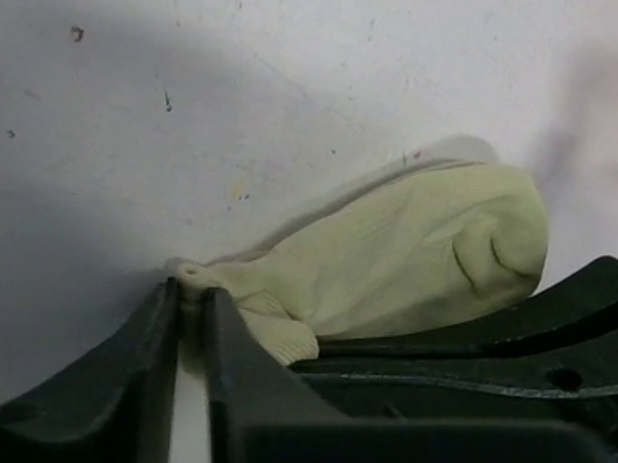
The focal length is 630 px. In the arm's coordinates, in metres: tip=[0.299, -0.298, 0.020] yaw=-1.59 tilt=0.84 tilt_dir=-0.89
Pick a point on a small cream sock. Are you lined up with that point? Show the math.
Small cream sock: pixel (439, 248)
Where the gripper would land if lowered vertically: (182, 293)
Offset right in the image: about 0.098 m
Offset up in the image: about -0.012 m (measured in the arm's xy plane; from this camera angle, the point appears above the landing spot)
Image right, in the arm's axes = (cos(yaw), sin(yaw)) = (cos(-1.59), sin(-1.59)) = (-0.019, -1.000)
Image up, in the arm's axes = (-sin(yaw), cos(yaw)) = (1.000, -0.019)
Move = offset right * image right + offset up * image up = 0.098 * (-0.019, -1.000) + (-0.012) * (1.000, -0.019) = (-0.014, -0.098) m
New position = tip + move = (0.299, -0.298) + (-0.014, -0.098) = (0.285, -0.396) m
Distance to move = sqrt((-0.014)^2 + (-0.098)^2) = 0.099 m
Lined up (within 0.02 m)? 0.099 >= 0.02, so no
